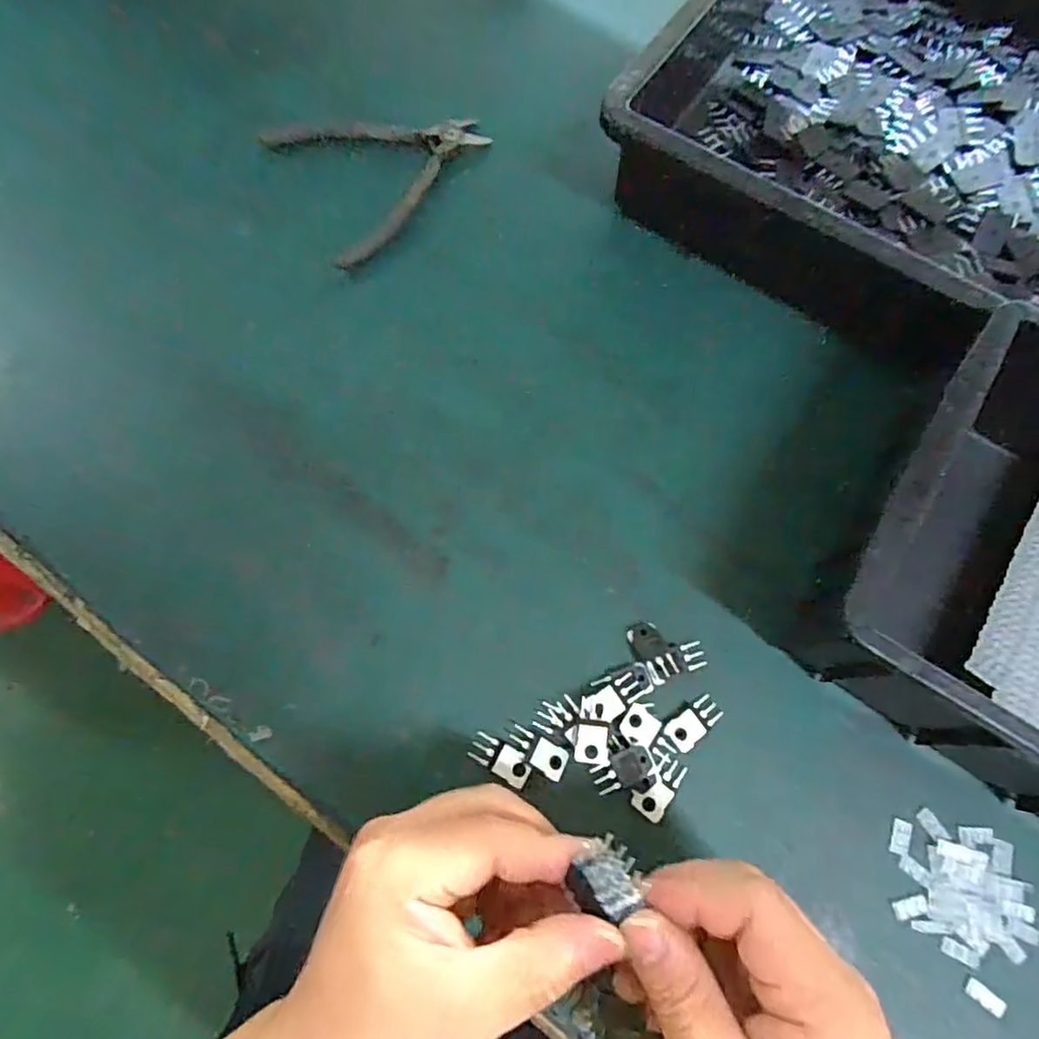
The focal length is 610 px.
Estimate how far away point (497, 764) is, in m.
0.297
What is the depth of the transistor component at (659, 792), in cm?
29.9
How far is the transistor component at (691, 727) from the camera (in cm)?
31.0
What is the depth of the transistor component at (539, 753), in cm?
29.9
